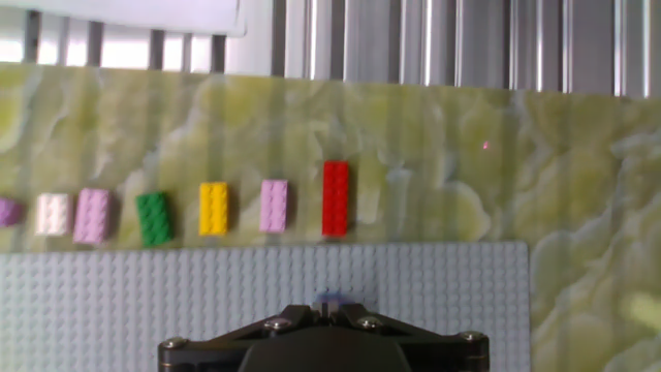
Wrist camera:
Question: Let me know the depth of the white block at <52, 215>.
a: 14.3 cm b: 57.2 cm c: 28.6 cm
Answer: c

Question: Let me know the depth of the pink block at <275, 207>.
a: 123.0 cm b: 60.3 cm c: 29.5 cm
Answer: c

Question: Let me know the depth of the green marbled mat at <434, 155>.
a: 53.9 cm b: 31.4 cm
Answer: b

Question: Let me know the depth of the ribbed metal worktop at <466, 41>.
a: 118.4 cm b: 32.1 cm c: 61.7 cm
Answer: b

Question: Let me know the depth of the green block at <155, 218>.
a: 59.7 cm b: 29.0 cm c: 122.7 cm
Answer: b

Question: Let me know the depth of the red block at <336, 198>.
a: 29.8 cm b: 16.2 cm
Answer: a

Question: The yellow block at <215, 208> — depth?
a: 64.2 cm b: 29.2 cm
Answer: b

